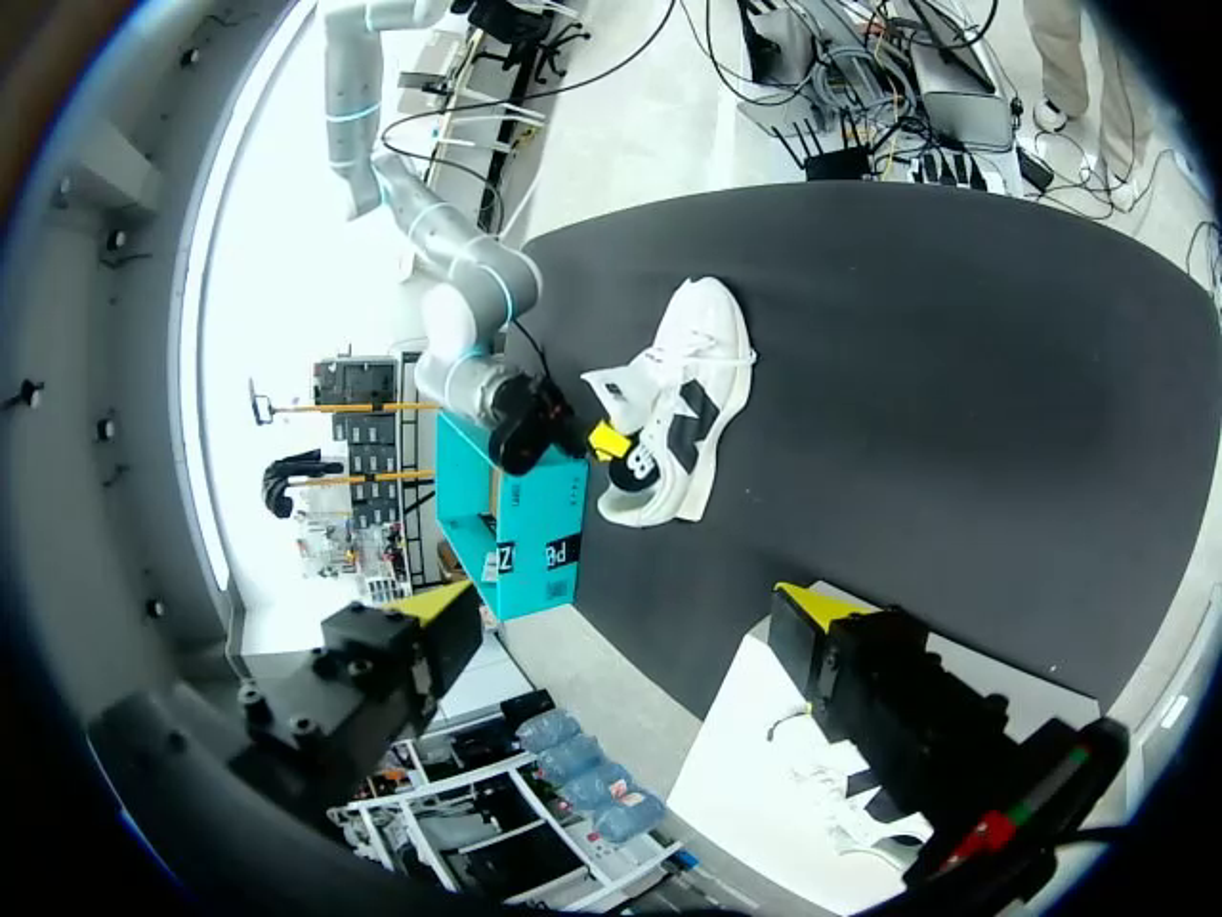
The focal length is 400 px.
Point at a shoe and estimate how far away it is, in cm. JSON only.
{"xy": [684, 386], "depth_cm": 40.7}
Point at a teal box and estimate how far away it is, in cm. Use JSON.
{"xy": [531, 539], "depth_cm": 62.2}
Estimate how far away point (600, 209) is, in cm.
184.7
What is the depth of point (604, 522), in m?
0.636
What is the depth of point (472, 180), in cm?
272.4
